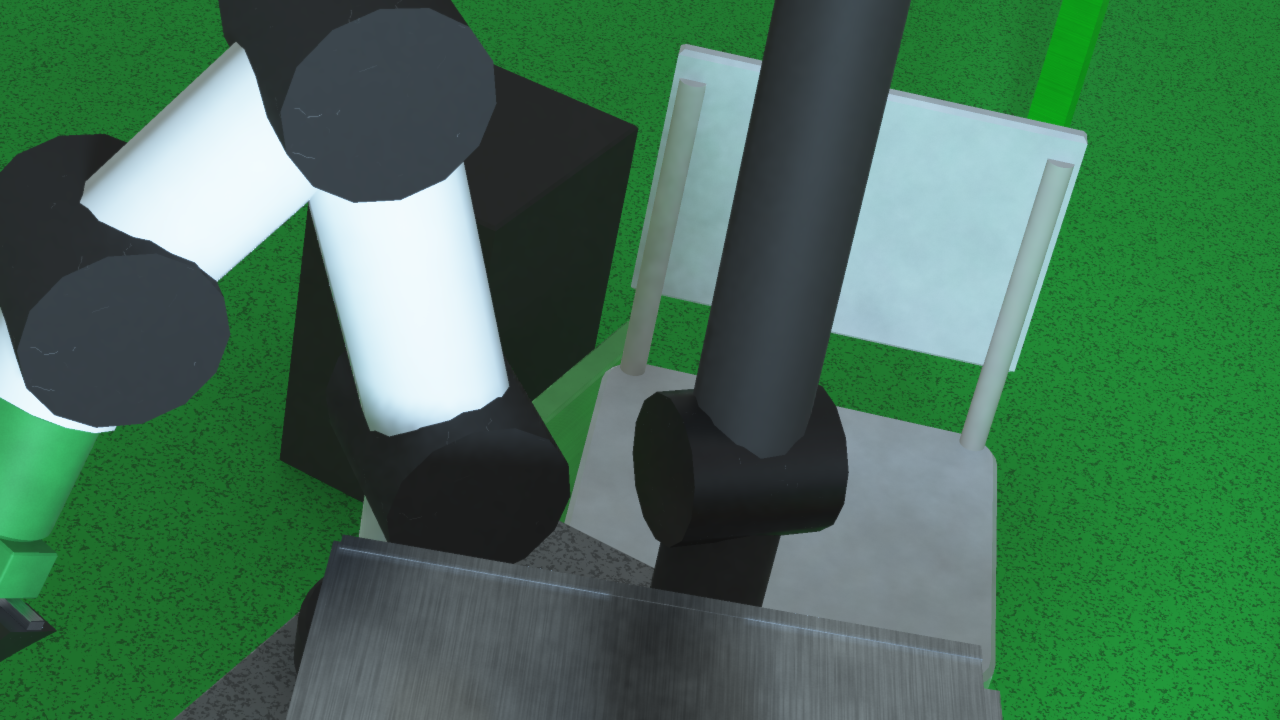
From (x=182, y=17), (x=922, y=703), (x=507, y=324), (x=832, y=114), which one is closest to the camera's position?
(x=922, y=703)

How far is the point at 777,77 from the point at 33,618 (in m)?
0.485

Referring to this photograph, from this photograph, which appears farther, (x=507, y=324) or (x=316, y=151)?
(x=507, y=324)

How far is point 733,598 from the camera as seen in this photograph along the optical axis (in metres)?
1.380

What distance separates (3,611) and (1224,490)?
8.103ft

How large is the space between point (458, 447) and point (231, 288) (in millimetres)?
2183

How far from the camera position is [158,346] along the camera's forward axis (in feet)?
4.030

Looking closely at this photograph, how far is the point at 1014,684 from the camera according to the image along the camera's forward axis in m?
3.002

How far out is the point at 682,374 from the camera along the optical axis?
8.589ft

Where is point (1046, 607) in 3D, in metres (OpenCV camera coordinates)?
(0.536, 0.326, 3.142)

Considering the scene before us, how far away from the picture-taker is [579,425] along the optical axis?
9.316ft

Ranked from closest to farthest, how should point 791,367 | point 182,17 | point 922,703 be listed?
point 922,703 → point 791,367 → point 182,17

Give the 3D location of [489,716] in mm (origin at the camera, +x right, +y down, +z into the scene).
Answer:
(-65, 154, 1033)

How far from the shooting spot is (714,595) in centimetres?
137.6

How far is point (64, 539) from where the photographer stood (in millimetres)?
2914

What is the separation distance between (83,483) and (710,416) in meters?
1.847

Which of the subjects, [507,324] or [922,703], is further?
[507,324]

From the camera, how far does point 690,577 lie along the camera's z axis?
137.4 cm

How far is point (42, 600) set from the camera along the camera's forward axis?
2.819 m

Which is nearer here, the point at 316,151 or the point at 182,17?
the point at 316,151

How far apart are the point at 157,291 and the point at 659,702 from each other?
0.348 m

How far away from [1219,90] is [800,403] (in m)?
3.425

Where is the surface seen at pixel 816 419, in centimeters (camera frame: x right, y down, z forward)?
(9.9, 3.4, 134.2)
